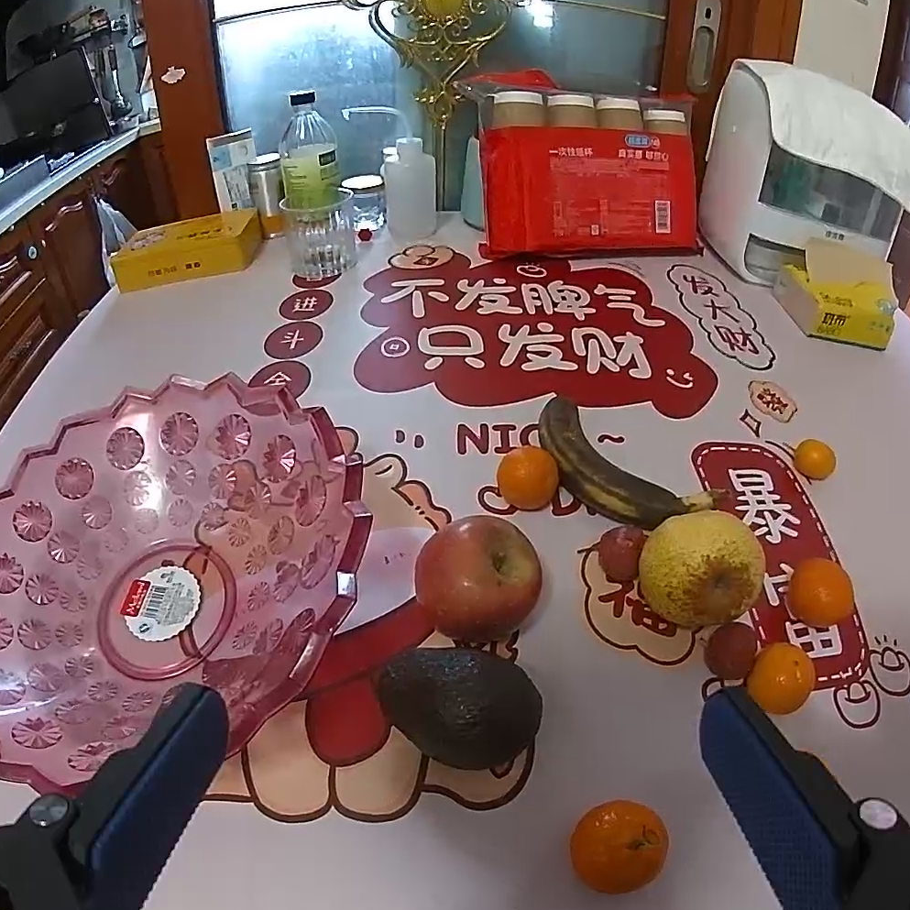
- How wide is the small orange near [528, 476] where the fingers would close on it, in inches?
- 1.6 inches.
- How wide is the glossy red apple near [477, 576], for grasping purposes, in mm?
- 65 millimeters.
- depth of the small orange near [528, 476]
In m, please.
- 0.344 meters.
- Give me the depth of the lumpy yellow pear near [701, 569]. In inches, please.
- 10.6 inches.
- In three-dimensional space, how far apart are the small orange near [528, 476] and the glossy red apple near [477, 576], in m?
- 0.097 meters.
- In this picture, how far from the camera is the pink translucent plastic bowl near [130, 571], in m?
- 0.326 meters.
